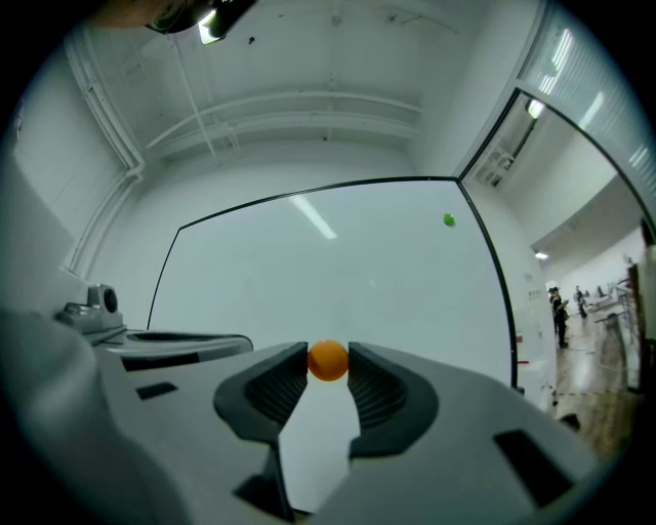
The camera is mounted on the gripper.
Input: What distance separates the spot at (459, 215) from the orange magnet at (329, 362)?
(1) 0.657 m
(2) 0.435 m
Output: 2
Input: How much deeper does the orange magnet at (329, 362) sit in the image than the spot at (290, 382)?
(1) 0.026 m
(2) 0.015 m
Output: 1
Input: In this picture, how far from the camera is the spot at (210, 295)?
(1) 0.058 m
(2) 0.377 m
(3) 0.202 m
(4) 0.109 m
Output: 2
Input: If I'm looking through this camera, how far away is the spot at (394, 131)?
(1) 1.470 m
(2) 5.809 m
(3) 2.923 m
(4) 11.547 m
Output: 1
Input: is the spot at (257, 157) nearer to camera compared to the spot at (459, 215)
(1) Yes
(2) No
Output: 2
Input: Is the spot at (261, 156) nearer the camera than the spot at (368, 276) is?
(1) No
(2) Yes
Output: 1
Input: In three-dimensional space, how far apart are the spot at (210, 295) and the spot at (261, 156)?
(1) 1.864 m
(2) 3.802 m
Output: 1
